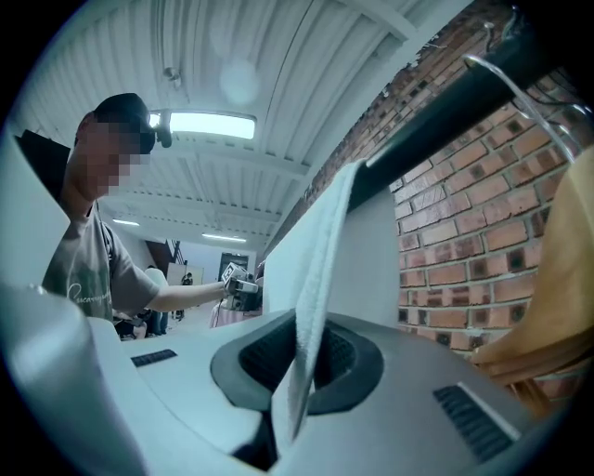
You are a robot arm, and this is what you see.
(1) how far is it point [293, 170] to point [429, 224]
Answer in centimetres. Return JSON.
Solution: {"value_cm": 160.9}
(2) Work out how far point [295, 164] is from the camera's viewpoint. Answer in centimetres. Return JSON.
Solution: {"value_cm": 166.1}
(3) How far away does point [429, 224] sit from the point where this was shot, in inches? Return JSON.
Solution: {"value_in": 13.5}
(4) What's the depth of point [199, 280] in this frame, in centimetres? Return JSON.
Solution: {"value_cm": 545.9}
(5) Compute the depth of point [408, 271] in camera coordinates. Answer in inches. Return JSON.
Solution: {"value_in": 15.4}
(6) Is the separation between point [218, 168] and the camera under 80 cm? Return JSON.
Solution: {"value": false}
